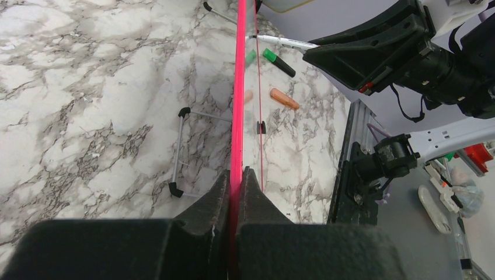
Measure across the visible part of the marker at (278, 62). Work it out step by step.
Physical size ~ 10.4 cm
Opposite edges: (264, 51), (294, 75)
Size in the image = sqrt((294 - 264)**2 + (75 - 51)**2) = 38 px
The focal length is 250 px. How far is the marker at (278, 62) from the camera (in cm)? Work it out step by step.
Distance from the camera = focal length * physical size / size in the image = 250 * 10.4 / 38 = 68.4 cm
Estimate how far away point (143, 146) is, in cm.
36.7
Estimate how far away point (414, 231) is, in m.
0.69
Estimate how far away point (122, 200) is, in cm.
32.0
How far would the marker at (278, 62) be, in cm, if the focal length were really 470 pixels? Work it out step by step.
Distance from the camera = focal length * physical size / size in the image = 470 * 10.4 / 38 = 128.6 cm
